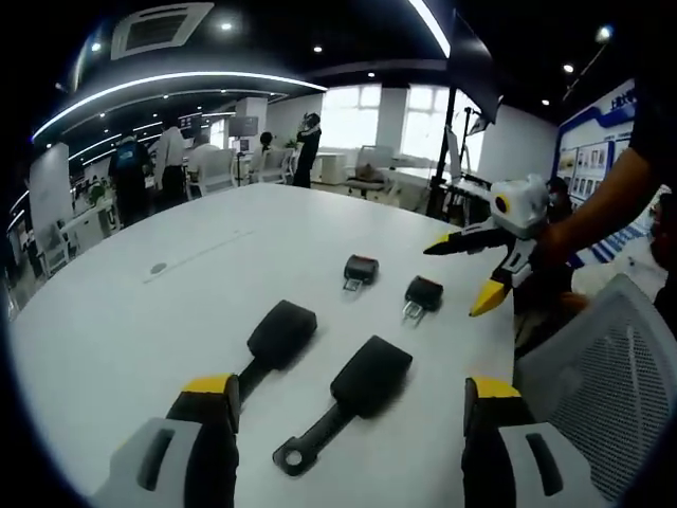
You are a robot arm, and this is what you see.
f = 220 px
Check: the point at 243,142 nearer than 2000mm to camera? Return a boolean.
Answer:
false
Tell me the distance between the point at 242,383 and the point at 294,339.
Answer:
72mm
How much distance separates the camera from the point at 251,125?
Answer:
2883mm
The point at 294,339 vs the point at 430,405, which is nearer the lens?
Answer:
the point at 430,405
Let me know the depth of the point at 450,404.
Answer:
179mm
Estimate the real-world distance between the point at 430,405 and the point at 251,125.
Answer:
4125mm
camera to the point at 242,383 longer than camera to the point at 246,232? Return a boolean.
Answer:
false
